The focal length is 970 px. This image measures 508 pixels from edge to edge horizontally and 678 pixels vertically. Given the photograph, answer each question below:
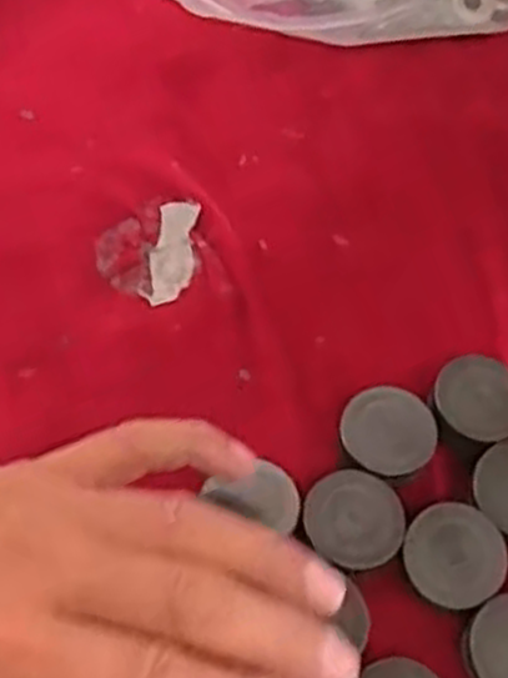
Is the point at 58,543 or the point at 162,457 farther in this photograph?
the point at 162,457

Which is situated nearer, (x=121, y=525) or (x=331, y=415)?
(x=121, y=525)

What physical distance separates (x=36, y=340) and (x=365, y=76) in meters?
0.184

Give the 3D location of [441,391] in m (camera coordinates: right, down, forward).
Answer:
(0.066, 0.018, 0.345)

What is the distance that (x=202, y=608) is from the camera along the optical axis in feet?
0.847

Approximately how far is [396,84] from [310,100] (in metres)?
0.039

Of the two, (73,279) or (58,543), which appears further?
(73,279)

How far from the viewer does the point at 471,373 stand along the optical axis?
346 mm

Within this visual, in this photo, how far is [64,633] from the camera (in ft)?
0.824

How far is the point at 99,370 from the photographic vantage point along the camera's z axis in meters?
0.361

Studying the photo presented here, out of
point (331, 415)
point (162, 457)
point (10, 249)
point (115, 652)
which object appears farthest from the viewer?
point (10, 249)

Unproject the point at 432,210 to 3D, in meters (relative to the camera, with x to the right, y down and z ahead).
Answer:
(0.073, -0.053, 0.396)

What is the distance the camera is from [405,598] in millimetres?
315

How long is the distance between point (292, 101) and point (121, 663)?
255mm

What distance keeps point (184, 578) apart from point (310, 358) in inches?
4.80

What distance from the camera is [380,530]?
32.2 centimetres

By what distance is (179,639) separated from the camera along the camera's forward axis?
25.9 centimetres

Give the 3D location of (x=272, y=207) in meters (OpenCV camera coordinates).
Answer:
(0.008, -0.054, 0.399)

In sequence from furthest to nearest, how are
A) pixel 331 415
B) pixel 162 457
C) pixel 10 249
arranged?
pixel 10 249 > pixel 331 415 > pixel 162 457

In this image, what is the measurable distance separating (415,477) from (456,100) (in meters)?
0.178

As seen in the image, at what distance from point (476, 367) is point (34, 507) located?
16.2cm

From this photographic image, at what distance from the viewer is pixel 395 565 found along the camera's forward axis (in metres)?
0.318

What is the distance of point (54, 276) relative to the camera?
37.8 centimetres
